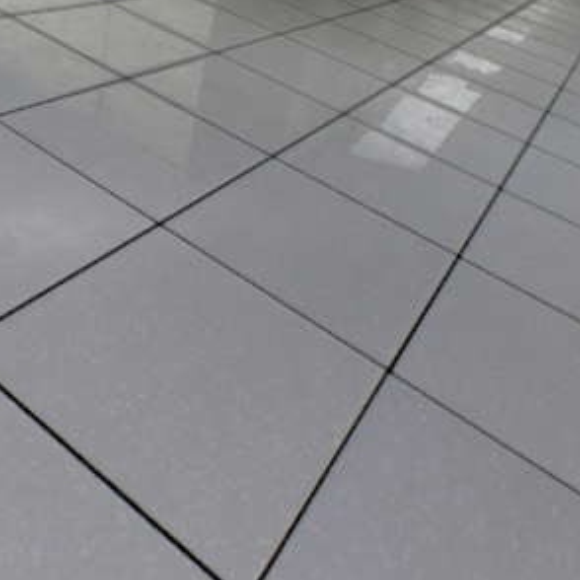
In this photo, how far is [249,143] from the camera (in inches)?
65.1

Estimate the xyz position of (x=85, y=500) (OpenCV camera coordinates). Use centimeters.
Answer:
(-25, 25, 77)

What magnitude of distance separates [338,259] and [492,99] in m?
1.63

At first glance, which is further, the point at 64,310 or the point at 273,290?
the point at 273,290

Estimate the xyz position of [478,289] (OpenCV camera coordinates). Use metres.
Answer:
(0.38, -0.01, 1.47)

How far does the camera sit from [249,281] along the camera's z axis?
1.20m

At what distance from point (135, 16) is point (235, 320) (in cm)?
155

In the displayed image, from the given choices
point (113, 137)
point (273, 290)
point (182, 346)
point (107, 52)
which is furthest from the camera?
point (107, 52)

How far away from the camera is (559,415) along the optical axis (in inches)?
48.7

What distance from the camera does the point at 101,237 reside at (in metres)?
1.14

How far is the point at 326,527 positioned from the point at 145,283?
1.56 feet

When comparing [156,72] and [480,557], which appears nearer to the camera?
[480,557]

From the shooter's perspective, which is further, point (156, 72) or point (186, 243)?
point (156, 72)

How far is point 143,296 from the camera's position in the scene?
3.49 feet

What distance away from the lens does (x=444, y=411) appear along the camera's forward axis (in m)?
1.13

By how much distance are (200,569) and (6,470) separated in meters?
0.25

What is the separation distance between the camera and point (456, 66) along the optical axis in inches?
115

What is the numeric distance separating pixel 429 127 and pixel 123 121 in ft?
3.60

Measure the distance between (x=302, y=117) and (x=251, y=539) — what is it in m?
1.36

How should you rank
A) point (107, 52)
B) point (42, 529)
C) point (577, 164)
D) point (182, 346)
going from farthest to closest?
point (577, 164) > point (107, 52) > point (182, 346) > point (42, 529)

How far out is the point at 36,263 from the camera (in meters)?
1.02

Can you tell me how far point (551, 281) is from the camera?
161 cm

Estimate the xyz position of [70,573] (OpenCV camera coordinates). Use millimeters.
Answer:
(-244, 306, 700)
